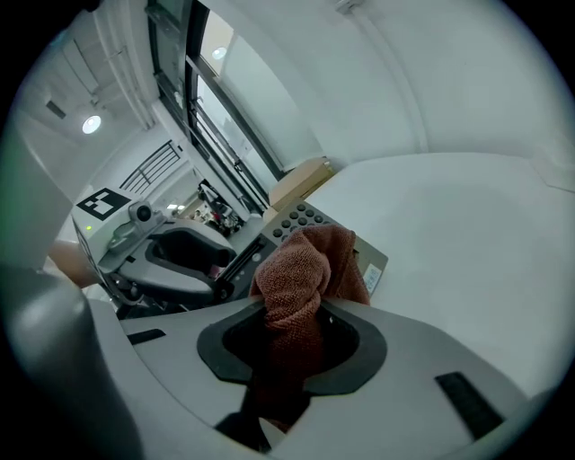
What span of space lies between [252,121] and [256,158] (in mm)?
438

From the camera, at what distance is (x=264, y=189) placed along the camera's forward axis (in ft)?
6.68

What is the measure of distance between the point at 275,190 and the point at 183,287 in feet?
1.81

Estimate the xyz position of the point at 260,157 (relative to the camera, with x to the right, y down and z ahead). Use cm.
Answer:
(-31.9, -73.9, 131.7)

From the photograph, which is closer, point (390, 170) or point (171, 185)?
point (390, 170)

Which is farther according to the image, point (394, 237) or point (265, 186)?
point (265, 186)

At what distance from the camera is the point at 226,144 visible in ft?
5.64

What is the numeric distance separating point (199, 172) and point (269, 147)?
282.3cm

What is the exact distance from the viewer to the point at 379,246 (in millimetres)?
183

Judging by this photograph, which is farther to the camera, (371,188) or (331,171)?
(331,171)

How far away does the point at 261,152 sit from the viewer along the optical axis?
4.158 ft

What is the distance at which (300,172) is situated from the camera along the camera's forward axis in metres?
0.56

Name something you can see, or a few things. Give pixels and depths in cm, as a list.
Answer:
- fuzzy red-brown cloth (302,270): 8.3 cm

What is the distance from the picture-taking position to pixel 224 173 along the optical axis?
287.3 cm

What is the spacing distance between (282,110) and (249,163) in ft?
3.45

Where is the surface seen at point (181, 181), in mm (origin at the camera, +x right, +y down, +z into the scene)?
(-3463, -1443, 3453)

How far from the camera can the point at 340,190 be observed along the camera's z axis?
1.228ft

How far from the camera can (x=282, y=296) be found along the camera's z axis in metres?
0.08
